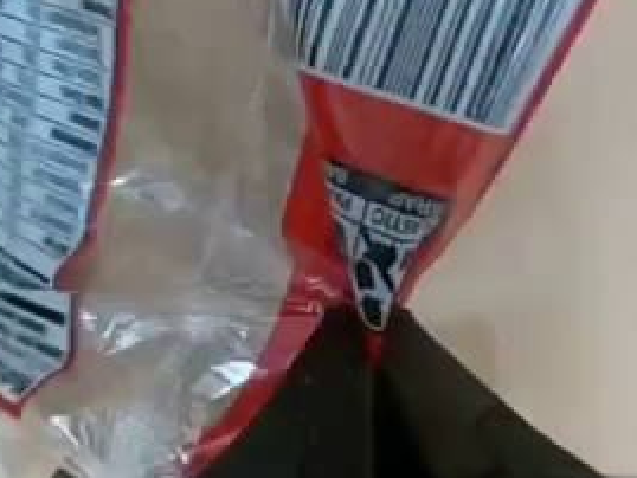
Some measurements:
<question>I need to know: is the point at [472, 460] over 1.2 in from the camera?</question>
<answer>Yes</answer>
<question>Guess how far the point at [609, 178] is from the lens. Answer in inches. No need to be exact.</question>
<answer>6 in, roughly.</answer>
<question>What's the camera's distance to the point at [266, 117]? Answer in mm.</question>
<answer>Depth: 135 mm.</answer>
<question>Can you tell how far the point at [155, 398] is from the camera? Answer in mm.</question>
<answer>I'd say 157 mm.</answer>
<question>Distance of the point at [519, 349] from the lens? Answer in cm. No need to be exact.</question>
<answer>Somewhere near 16 cm.</answer>
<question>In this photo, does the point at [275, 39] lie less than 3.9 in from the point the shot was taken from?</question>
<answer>No</answer>
